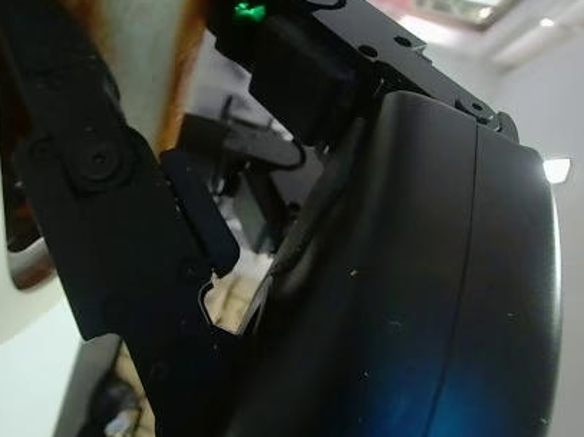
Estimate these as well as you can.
I need to know: is pixel column 13, row 426 over 20cm from the camera?
(A) Yes
(B) No
Answer:
(A) Yes
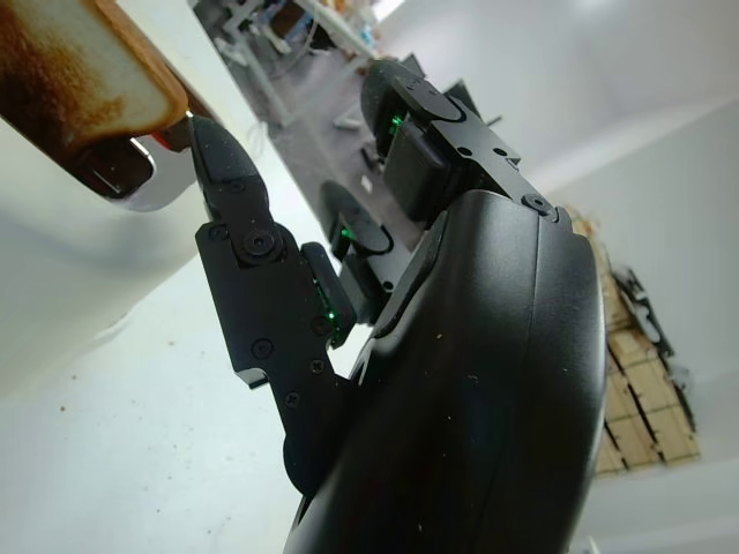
I need to know: is pixel column 60, row 137 over 9cm from the camera?
(A) Yes
(B) No
Answer:
(A) Yes
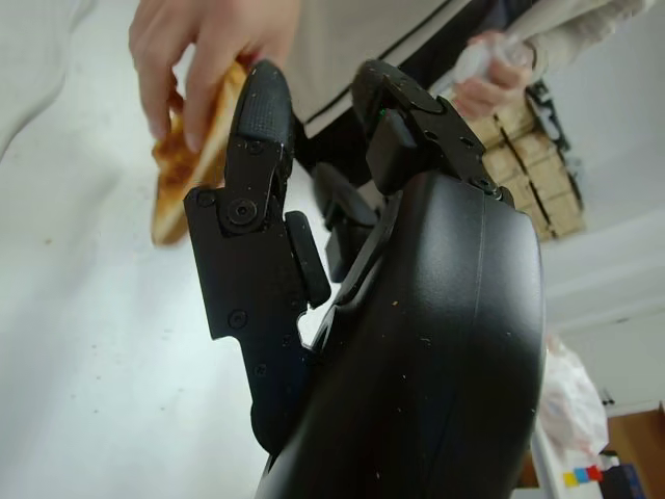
I need to know: is pixel column 239, row 238 over 5.5cm from the camera?
(A) No
(B) Yes
Answer:
(B) Yes
